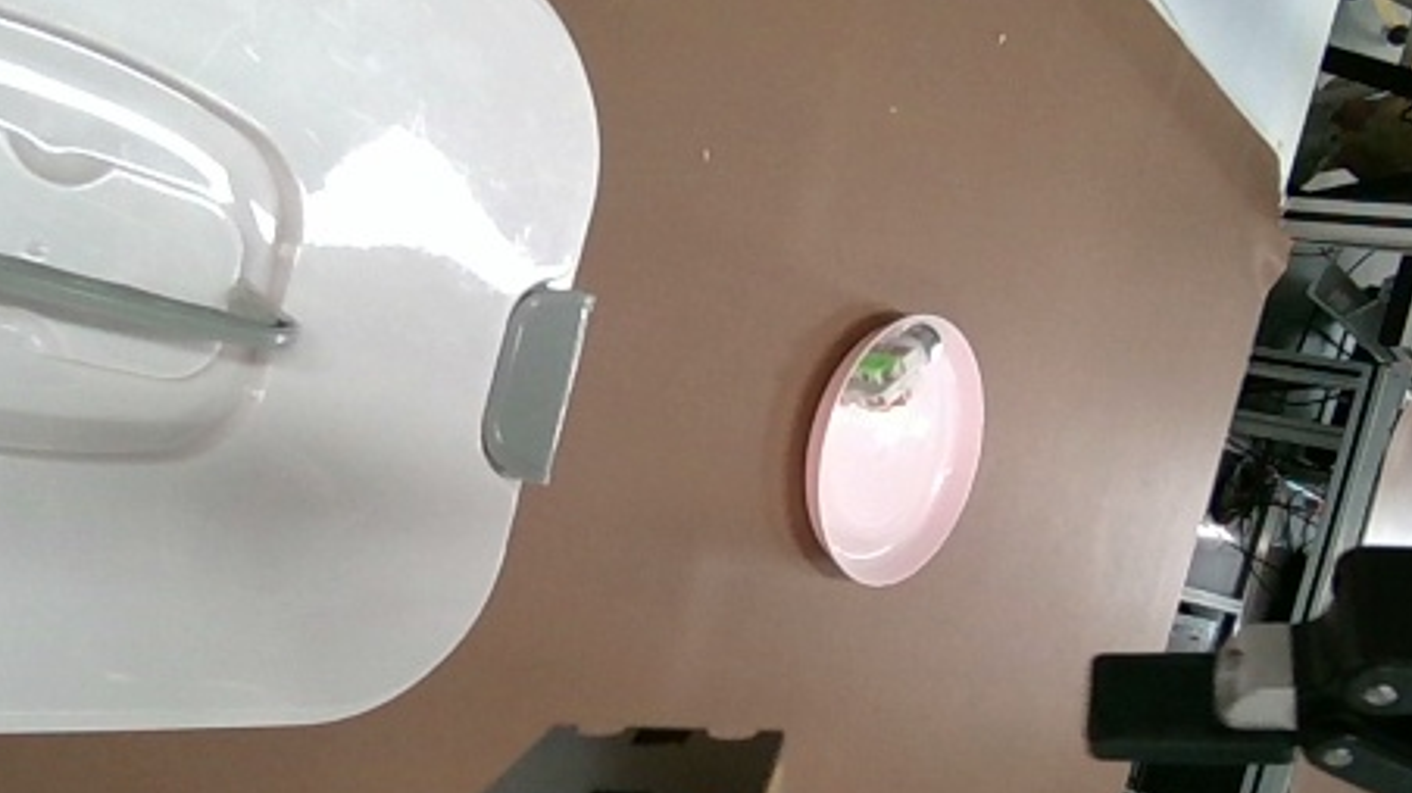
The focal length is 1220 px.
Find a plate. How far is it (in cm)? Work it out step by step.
Position in the image: (894, 448)
Endpoints: (858, 578), (932, 317)
Size in pixels = sqrt((932 - 858)^2 + (578 - 317)^2) = 271 px
Actual size: about 17.8 cm
Depth = focal length * actual size / size in pixels = 1220 * 17.8 / 271 = 80.1 cm
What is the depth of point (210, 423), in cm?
31.5
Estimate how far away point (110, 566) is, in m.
0.304
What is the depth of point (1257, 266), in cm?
124.1
